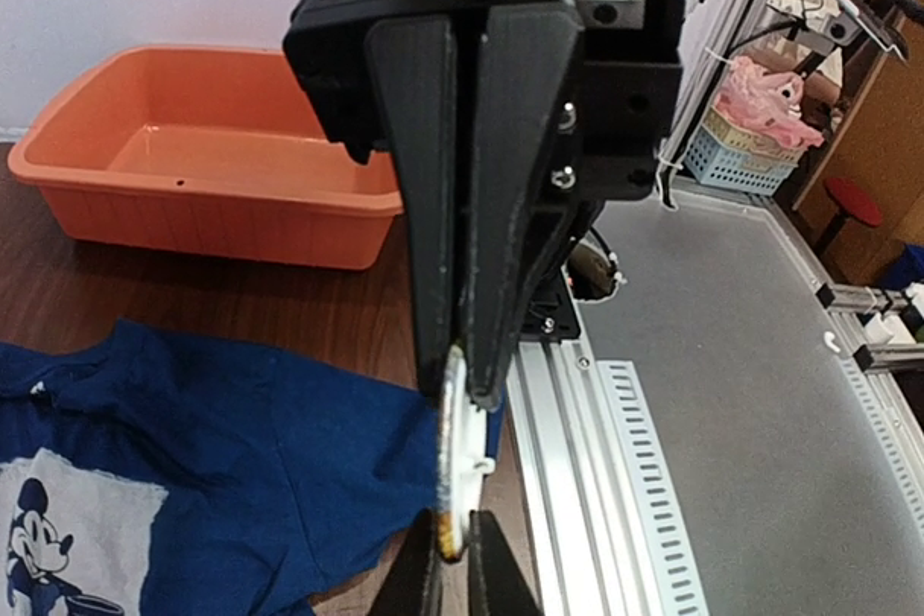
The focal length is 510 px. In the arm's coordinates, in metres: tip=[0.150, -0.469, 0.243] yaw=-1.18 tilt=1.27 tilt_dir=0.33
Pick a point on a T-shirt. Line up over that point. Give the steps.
T-shirt: pixel (155, 472)
Where the gripper would land: (456, 530)
Offset right in the image ≈ -0.161 m
Offset up in the image ≈ 0.082 m
Image right, in the arm's axes = (cos(yaw), sin(yaw)) = (cos(-1.18), sin(-1.18)) = (0.381, -0.925)
Image up, in the arm's axes = (-sin(yaw), cos(yaw)) = (0.925, 0.381)
Move = offset right × image right + offset up × image up = -0.161 × (0.381, -0.925) + 0.082 × (0.925, 0.381) = (0.015, 0.180) m
Target = tip + move = (0.150, -0.469) + (0.015, 0.180) = (0.165, -0.289) m
Distance to move = √(0.015² + 0.180²) = 0.181 m
Lined up before the move (within 0.02 m)? 0.181 ≥ 0.02, so no
